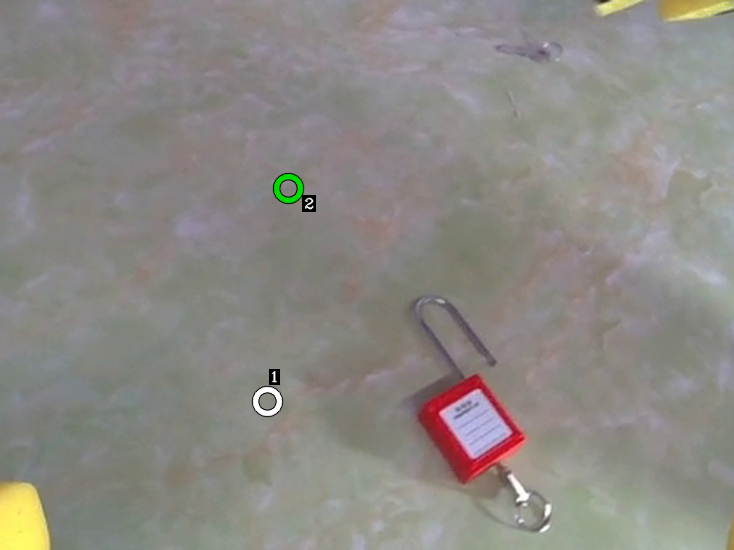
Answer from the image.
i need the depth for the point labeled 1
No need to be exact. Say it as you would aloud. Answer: Three hundred seventy-eight millimetres
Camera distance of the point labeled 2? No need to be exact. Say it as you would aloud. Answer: Four hundred fifty-three millimetres
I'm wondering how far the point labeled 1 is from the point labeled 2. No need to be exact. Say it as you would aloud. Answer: One hundred forty-seven millimetres
